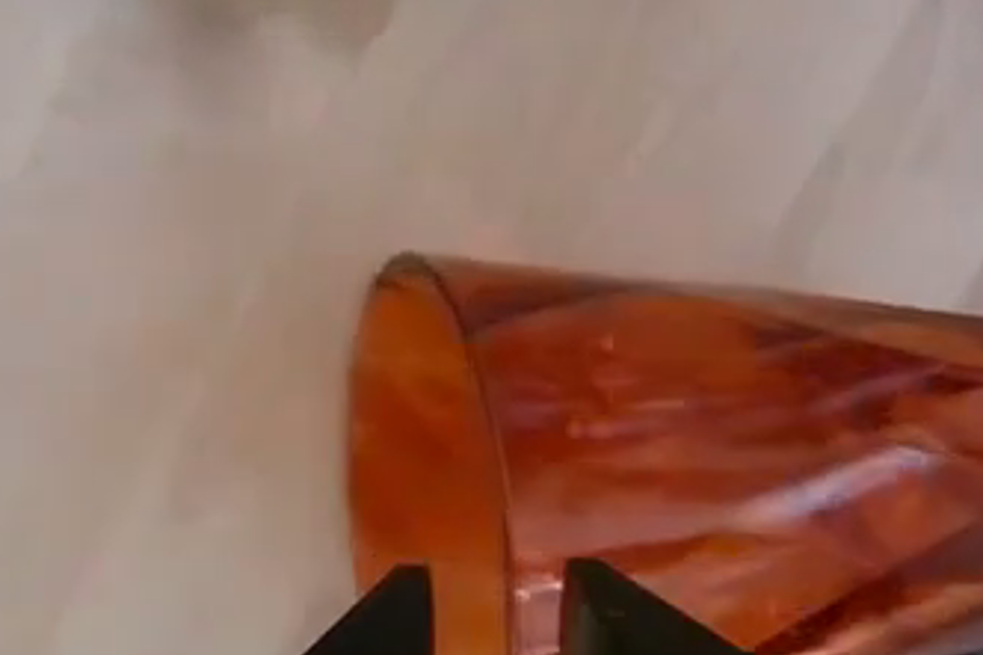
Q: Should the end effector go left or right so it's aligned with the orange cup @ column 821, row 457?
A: I'm going with right.
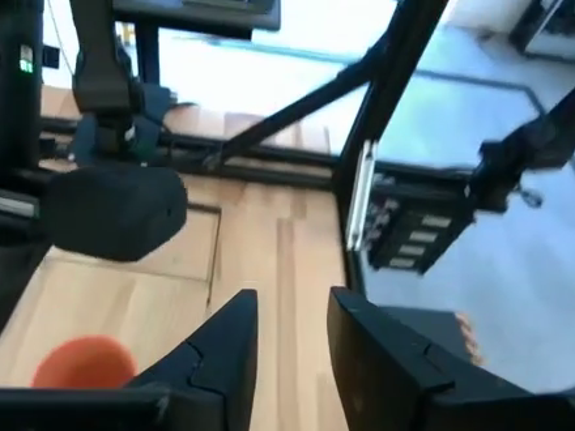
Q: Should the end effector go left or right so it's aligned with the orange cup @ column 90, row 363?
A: I'm going with left.
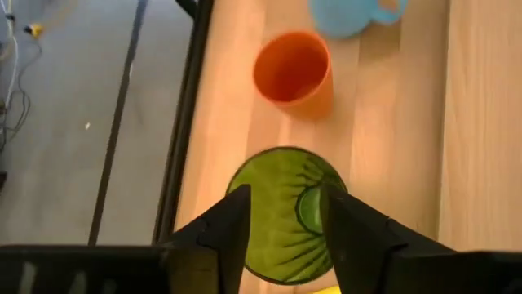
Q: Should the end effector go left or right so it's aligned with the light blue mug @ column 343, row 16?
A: I'm going with right.
